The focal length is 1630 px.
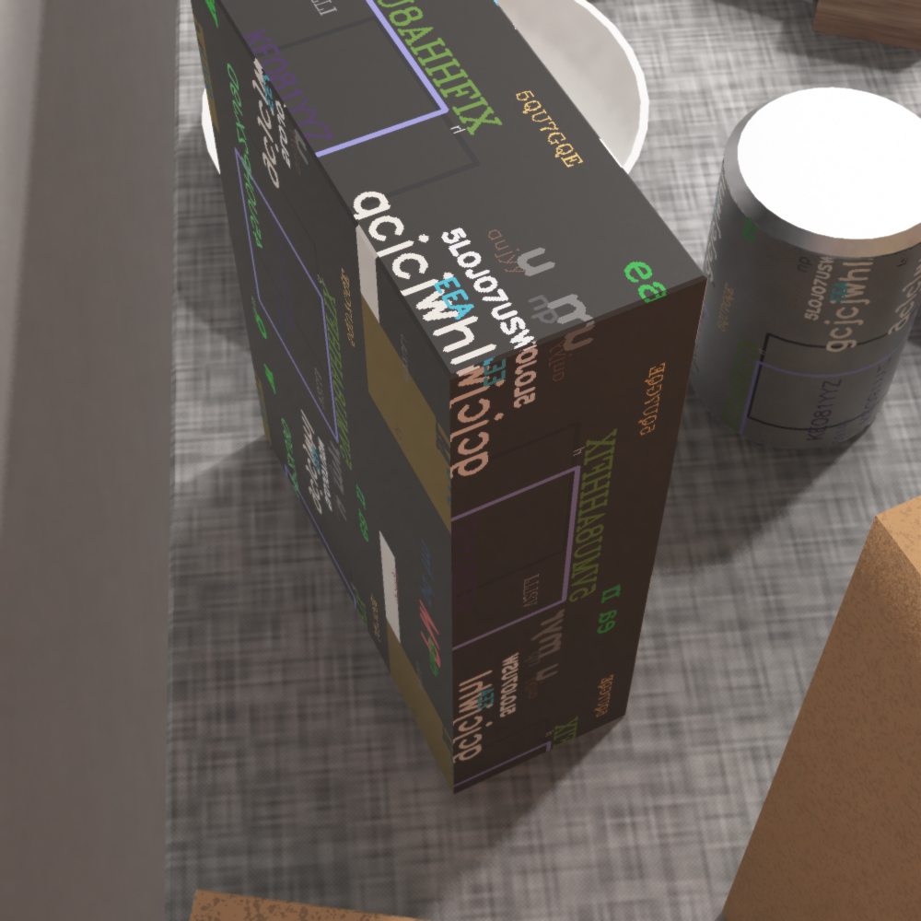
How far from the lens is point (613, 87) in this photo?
647 mm

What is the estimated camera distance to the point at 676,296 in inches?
13.70

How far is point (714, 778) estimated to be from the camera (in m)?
0.512

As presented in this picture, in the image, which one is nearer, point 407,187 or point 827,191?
point 407,187

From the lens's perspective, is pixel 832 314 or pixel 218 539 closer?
pixel 832 314

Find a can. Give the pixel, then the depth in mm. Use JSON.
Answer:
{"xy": [810, 267], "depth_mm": 502}

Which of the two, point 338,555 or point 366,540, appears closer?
point 366,540

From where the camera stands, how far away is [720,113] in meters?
0.681

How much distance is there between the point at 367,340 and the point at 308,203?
3.6 cm

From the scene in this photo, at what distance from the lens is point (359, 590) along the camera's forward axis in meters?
0.527

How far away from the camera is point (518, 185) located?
363 millimetres

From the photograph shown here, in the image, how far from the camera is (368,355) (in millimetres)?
391

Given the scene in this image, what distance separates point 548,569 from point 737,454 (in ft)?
0.600

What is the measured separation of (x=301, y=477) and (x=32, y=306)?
413 millimetres

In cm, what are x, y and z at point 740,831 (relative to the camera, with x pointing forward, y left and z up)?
(50.2, -8.7, -11.4)

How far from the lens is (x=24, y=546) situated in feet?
2.757

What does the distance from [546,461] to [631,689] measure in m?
0.174

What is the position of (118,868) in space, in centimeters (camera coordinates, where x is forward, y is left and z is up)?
(104.3, 21.9, -26.2)
